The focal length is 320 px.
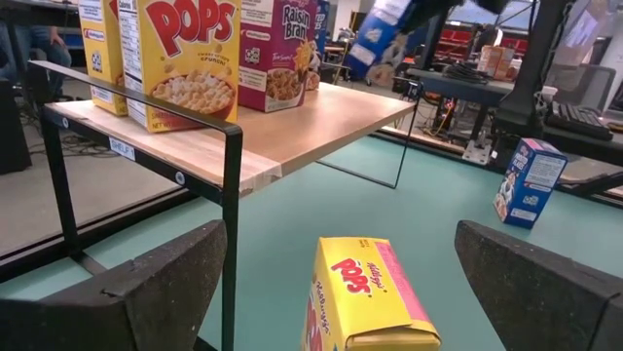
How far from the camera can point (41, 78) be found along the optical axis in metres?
0.241

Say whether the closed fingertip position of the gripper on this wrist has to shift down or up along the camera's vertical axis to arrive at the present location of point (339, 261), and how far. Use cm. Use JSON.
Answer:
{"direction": "down", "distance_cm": 2.3}

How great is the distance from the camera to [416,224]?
17.90 inches

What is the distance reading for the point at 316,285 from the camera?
0.175m

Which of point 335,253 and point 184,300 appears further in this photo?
point 335,253

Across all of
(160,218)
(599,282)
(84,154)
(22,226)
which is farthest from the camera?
(84,154)

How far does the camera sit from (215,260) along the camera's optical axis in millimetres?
97

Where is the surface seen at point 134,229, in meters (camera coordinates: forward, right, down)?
(0.359, -0.205, 0.057)

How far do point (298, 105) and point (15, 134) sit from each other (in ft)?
9.159

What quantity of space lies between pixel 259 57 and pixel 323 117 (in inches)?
3.41

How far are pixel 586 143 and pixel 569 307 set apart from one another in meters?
0.928

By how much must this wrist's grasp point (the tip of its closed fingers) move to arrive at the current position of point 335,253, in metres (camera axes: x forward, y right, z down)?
(0.059, 0.001, 0.021)

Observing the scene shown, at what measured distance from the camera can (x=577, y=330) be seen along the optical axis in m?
0.063

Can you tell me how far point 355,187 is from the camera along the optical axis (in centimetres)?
53.7

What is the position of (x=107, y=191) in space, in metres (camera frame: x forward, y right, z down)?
(2.083, -1.377, 0.080)

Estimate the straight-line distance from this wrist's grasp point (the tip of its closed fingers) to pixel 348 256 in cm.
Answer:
6.1

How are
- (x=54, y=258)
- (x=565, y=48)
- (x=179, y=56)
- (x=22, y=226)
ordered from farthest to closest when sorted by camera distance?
(x=22, y=226)
(x=565, y=48)
(x=54, y=258)
(x=179, y=56)

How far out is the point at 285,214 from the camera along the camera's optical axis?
431 mm

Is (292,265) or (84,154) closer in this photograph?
(292,265)

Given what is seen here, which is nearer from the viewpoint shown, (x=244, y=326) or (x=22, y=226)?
(x=244, y=326)

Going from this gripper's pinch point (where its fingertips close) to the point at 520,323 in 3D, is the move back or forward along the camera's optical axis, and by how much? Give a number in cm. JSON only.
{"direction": "back", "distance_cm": 3.2}

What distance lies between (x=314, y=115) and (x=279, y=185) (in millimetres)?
199

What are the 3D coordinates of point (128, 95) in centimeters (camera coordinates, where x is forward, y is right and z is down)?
(19.8, -11.7, -5.3)

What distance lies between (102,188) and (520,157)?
7.829ft

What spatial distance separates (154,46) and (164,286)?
0.592 feet

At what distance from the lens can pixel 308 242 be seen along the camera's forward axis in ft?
1.257

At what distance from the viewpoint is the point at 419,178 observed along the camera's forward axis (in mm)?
611
